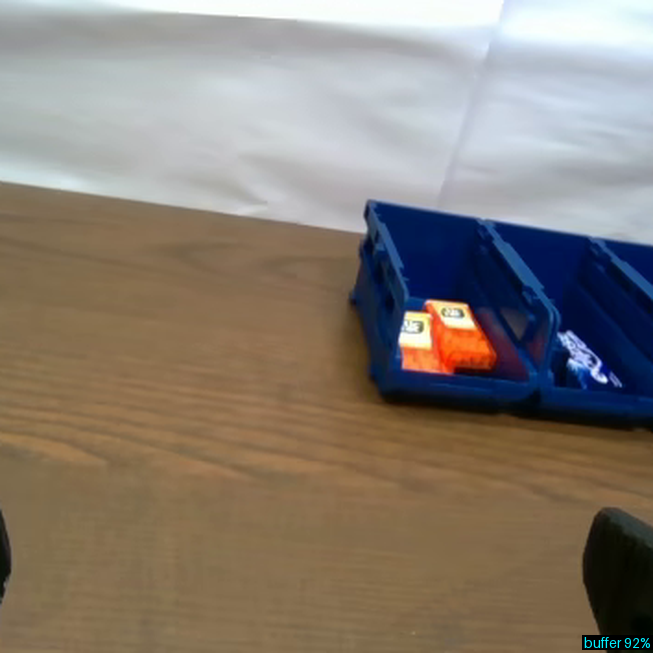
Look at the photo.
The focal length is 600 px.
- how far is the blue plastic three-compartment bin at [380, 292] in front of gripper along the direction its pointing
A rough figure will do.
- 31 centimeters more.
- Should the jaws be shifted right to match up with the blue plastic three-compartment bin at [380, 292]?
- Yes.
